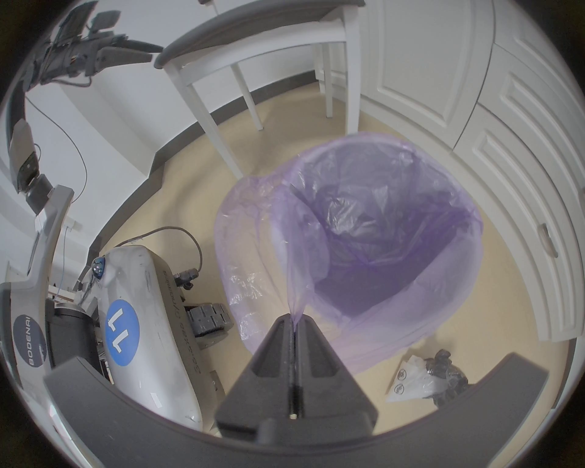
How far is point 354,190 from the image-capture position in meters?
0.21

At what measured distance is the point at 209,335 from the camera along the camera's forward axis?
257 mm

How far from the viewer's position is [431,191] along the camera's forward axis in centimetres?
14.8

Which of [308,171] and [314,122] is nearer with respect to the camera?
[308,171]

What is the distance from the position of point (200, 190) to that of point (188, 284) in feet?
1.34

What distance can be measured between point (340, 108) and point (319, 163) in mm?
729

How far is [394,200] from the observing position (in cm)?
20.2

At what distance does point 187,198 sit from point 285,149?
0.45m

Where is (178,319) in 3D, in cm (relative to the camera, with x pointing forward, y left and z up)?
(19.0, 17.3, -12.9)

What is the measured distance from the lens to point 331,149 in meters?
0.17

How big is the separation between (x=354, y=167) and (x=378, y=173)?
3.3cm

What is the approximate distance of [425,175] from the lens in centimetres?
14.7

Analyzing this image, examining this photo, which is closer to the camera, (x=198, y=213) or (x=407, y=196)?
(x=407, y=196)

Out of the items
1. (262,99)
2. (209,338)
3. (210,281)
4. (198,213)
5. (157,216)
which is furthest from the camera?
(262,99)

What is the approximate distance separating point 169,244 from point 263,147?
1.769 feet

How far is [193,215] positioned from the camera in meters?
0.53

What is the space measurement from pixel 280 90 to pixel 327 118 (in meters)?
0.53

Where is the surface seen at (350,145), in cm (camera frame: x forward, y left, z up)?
(17.3, -7.3, 11.0)

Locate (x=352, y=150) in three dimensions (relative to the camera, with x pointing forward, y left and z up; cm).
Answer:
(17.6, -7.5, 10.4)

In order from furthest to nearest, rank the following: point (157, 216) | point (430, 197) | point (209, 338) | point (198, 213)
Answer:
point (157, 216) → point (198, 213) → point (209, 338) → point (430, 197)

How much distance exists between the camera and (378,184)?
0.20m

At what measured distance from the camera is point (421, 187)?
15.6cm
